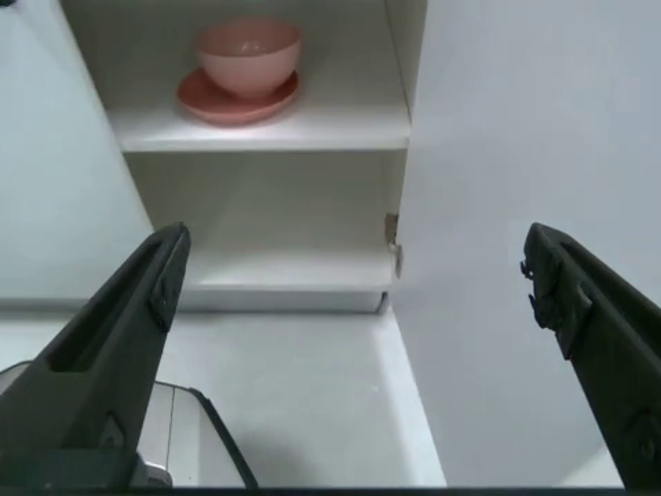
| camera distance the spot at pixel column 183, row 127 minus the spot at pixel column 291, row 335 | -9.7 inches |
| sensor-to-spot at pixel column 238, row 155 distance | 37.7 inches |
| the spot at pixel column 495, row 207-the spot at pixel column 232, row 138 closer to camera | the spot at pixel column 495, row 207 |
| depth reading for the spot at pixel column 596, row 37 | 9.5 inches |
